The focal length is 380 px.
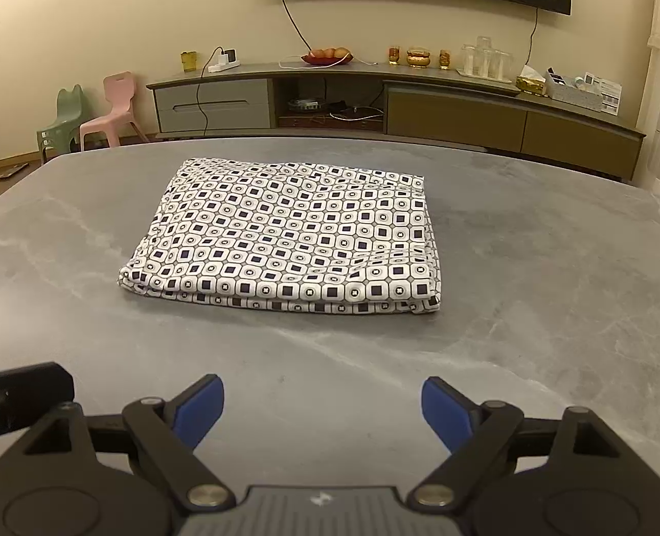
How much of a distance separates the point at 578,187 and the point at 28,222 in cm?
82.1

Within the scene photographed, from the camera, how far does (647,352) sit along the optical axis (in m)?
0.231

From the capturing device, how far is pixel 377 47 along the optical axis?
1.626 m

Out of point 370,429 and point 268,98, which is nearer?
point 370,429

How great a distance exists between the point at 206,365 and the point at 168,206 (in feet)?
0.592

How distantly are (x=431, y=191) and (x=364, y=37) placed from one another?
155.3 centimetres

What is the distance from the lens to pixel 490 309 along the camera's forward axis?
27.6 cm

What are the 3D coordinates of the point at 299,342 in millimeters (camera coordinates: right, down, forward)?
(-21, 50, 254)

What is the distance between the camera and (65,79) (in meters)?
1.937

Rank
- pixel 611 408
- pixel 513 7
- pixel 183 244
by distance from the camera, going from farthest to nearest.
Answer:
1. pixel 513 7
2. pixel 183 244
3. pixel 611 408

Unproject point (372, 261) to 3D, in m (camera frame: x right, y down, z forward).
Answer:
(0.032, -0.005, 0.281)

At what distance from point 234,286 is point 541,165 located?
530mm

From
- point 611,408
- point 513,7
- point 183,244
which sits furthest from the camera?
point 513,7

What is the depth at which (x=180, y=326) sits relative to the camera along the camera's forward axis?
0.266 meters

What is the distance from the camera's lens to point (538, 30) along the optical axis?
1364 mm

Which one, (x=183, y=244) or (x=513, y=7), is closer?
(x=183, y=244)

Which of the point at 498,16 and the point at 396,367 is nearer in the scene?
the point at 396,367

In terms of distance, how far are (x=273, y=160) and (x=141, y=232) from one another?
22.5cm

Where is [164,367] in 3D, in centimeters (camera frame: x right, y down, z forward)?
(-11.1, 6.5, 23.4)

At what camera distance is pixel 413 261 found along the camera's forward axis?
0.906ft

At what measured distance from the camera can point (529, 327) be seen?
0.259 meters

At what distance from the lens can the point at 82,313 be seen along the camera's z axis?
0.277m

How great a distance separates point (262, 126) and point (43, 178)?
1.178 metres
